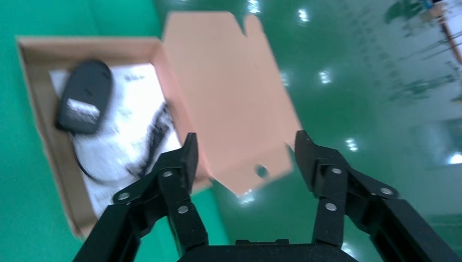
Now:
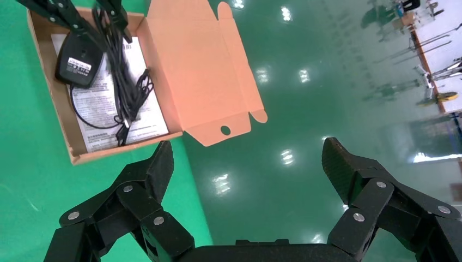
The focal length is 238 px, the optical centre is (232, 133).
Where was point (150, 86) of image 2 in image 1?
[169, 123]
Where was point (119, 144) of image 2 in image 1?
hidden
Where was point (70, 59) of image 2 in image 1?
[70, 101]
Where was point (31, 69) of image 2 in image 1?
[23, 122]
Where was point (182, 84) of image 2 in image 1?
[205, 119]
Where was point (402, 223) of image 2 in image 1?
on the gripper
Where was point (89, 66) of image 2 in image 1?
[93, 107]
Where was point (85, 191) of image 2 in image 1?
out of view
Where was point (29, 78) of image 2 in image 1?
[20, 134]
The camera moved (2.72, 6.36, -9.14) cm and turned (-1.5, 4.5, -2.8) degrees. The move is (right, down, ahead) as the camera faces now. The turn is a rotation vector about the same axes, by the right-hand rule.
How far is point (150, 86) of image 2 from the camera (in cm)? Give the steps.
Match in image 1: (169, 123)
Lens distortion: small
Without the rotation = (169, 123) rotated by (1.5, -4.5, 2.8) degrees = (149, 113)
Disparity in y = 113 − 86 = 27 px
Pixels from centre = 113 − 133 = -20 px
Depth = (focal length × move down − pixels from centre × move ahead) / disparity = (238 × 6.36 − (-20) × (-9.14)) / 27 = (1513.68 − 182.8) / 27 = 1330.88 / 27 = 49.3 cm
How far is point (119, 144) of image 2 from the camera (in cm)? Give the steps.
Match in image 1: hidden, so can't triangulate
Depth by eye ≈ 41.6 cm
